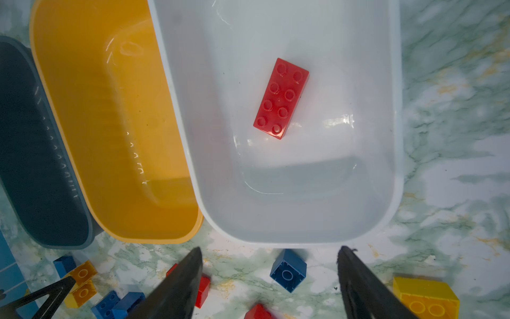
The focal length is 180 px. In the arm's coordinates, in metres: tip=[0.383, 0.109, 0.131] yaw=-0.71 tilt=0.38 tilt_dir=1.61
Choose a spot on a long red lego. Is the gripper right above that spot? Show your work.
Long red lego: at (281, 98)
Spot straight below the gripper: (292, 182)
Gap right in the image ≈ -0.011 m
Gap up in the image ≈ 0.084 m
Image right, in the arm's axes = (cos(yaw), sin(yaw)) = (cos(-0.71), sin(-0.71)) = (0.758, -0.652)
Image up, in the arm's axes = (-sin(yaw), cos(yaw)) = (0.652, 0.758)
Move = gap right × image right + gap up × image up = -0.011 × (0.758, -0.652) + 0.084 × (0.652, 0.758) = (0.046, 0.071) m
Target = tip + move = (0.383, 0.109) + (0.046, 0.071) = (0.429, 0.180) m
Distance to move = √(0.046² + 0.071²) = 0.085 m
Lined up (within 0.02 m)? 0.085 ≥ 0.02, so no
